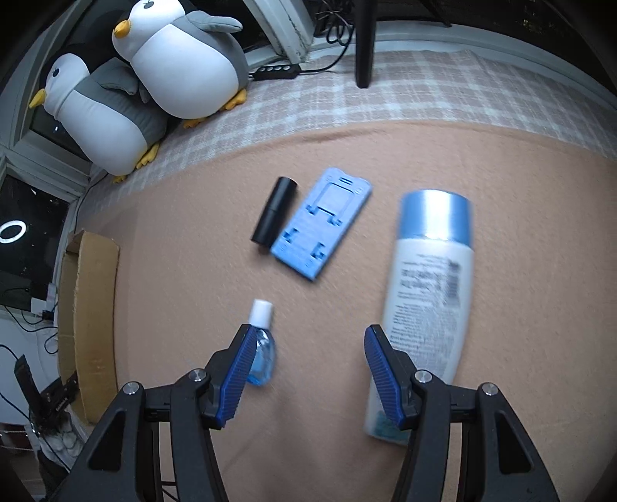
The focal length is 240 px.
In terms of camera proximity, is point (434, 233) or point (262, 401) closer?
point (434, 233)

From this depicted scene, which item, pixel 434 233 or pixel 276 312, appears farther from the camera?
pixel 276 312

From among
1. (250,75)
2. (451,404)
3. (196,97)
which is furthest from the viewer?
(250,75)

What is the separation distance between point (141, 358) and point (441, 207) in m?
0.305

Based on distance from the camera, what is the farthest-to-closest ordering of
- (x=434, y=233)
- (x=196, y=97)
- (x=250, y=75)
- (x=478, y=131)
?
(x=250, y=75), (x=196, y=97), (x=478, y=131), (x=434, y=233)

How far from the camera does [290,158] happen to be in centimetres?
18.5

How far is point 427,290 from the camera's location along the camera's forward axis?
0.104 m

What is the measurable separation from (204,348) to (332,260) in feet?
0.416

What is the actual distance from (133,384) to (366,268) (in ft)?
0.453

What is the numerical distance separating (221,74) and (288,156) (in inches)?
5.76

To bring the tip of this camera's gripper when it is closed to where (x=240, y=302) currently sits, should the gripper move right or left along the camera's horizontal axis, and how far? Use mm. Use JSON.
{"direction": "left", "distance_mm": 53}

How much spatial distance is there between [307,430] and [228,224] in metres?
0.172

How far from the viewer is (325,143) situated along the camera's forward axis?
0.177 m

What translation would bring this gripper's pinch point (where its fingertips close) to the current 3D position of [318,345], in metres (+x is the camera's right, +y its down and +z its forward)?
(0.004, 0.012, 0.018)

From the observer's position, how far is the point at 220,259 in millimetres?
187

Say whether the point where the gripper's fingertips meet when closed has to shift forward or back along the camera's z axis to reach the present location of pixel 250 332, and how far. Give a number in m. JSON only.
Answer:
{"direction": "back", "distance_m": 0.022}

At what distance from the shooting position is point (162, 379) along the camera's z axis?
0.188 meters

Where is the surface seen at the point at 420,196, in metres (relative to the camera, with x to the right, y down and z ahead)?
(0.060, -0.039, 0.115)

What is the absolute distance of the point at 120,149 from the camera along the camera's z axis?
239mm

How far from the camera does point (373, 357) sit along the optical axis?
98 mm

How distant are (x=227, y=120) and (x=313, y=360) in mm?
273

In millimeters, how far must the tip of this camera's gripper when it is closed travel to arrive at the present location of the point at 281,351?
38

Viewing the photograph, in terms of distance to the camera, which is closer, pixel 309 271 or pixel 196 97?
pixel 309 271

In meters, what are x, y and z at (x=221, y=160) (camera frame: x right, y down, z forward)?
(-0.090, -0.111, 0.214)

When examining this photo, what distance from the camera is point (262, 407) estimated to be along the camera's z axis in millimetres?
150

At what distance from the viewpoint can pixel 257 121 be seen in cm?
21.6

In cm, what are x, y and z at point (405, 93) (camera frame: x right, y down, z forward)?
(8.9, -16.4, 16.6)
